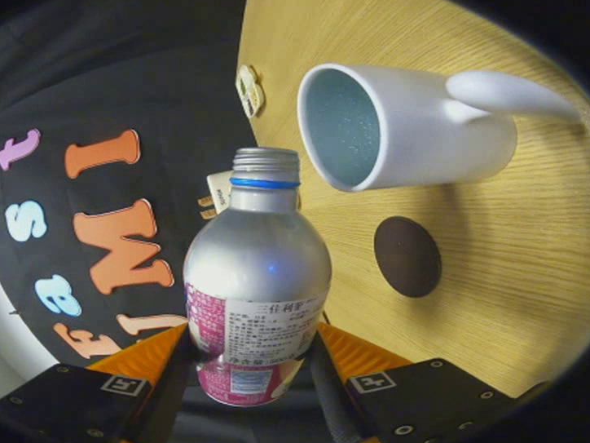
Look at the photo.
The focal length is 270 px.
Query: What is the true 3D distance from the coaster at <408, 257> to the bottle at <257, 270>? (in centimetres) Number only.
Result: 21.8
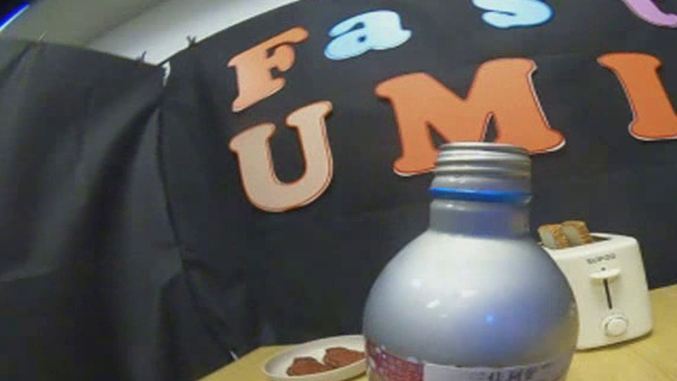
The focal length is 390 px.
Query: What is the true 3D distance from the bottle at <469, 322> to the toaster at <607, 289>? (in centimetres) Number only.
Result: 42.0
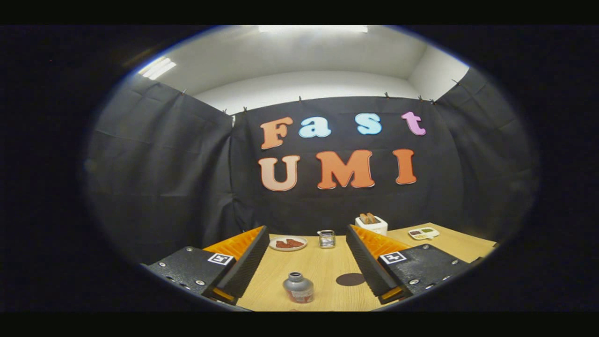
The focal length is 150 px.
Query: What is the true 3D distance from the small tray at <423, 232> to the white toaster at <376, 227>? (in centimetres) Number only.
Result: 41.3
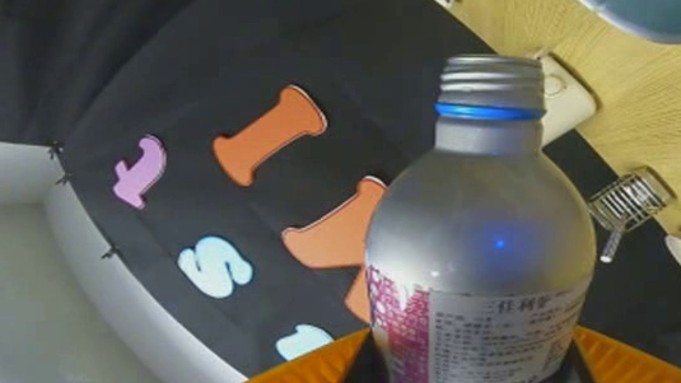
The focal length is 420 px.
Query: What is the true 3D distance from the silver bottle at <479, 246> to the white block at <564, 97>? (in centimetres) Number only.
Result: 45.9
